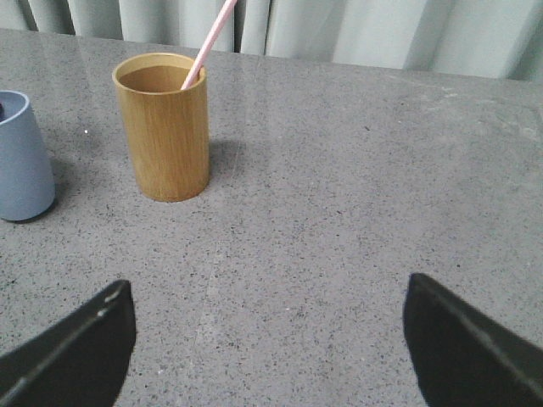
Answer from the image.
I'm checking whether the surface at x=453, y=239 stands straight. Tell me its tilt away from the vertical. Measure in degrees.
90
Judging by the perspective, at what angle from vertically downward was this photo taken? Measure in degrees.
46
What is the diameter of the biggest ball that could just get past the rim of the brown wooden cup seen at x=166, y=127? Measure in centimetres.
7.4
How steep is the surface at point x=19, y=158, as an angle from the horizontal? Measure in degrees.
85
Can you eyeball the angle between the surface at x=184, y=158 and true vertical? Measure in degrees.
3
